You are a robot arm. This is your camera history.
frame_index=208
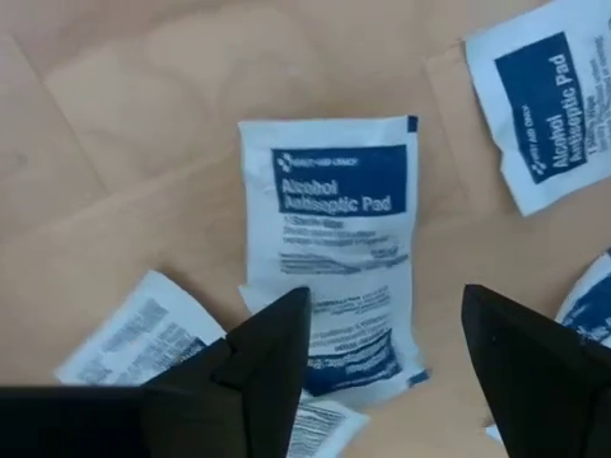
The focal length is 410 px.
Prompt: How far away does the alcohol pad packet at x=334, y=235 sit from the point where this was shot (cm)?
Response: 11.4

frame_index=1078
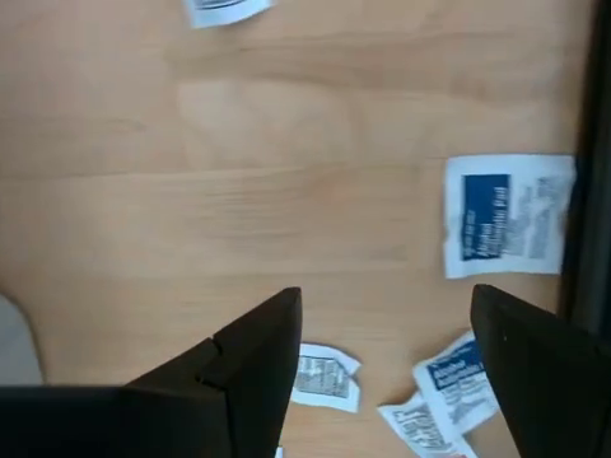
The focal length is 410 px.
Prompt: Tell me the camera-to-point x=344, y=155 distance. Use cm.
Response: 16.1

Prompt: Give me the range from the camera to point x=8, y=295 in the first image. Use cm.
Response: 12.7

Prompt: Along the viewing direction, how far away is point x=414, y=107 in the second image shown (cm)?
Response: 15.2

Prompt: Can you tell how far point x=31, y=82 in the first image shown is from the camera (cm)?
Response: 11.0

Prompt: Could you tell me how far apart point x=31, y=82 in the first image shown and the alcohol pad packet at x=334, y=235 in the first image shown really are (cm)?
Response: 8.6

